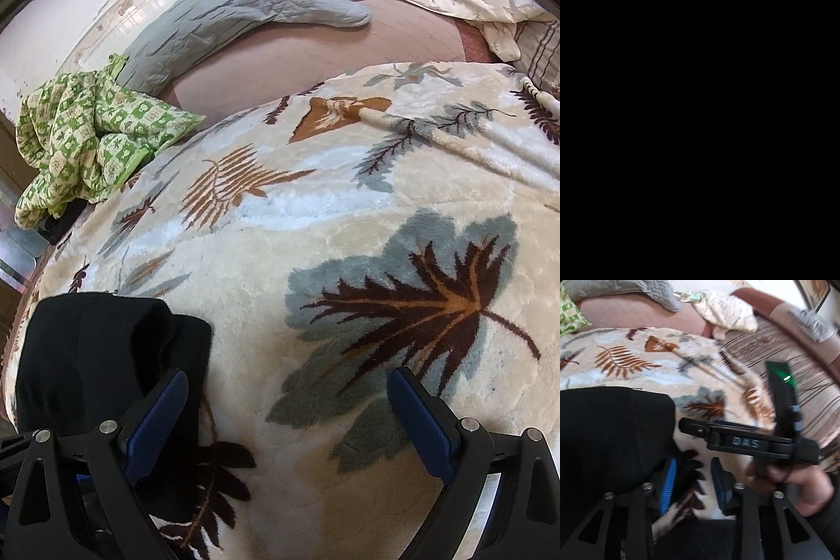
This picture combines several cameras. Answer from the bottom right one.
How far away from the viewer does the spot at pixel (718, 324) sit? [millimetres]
523 mm.

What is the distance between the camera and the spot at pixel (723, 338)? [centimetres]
57.4 cm.

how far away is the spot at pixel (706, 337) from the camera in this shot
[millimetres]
549 mm.

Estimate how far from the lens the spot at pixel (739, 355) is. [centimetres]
61.6 cm.

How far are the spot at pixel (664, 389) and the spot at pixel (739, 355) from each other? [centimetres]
53.0 cm.

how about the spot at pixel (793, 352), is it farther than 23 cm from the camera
Yes.

